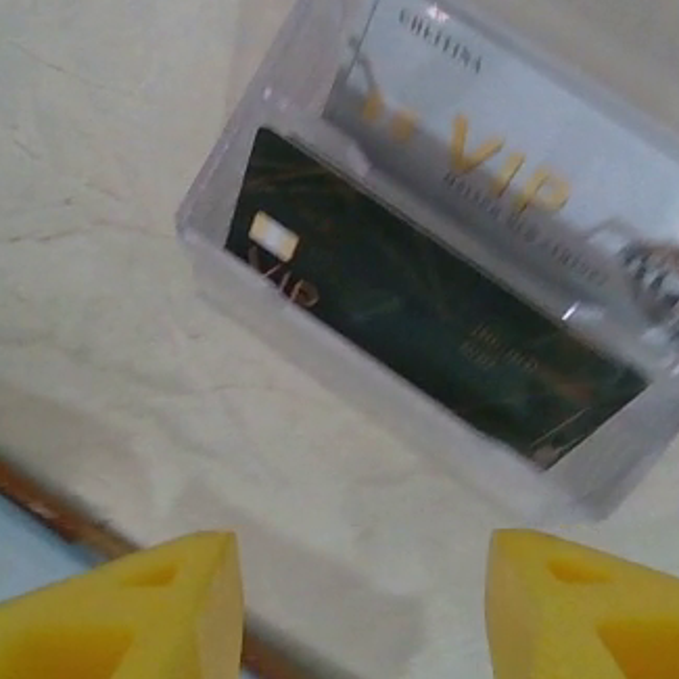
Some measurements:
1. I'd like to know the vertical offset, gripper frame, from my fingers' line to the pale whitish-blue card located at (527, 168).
up 0.020 m
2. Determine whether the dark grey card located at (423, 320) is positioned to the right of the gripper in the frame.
yes
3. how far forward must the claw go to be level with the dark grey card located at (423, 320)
approximately 0.080 m
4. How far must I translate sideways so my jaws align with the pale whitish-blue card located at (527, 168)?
right 0.032 m
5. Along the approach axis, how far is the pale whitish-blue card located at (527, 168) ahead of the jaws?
approximately 0.081 m
